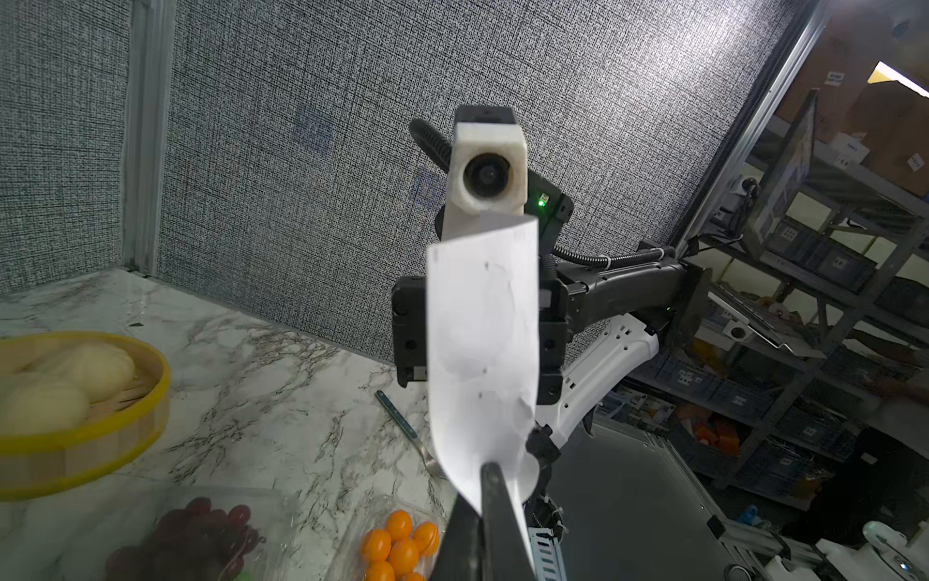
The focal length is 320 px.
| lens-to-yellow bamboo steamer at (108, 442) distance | 12.2 inches |
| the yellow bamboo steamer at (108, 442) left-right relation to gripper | left |
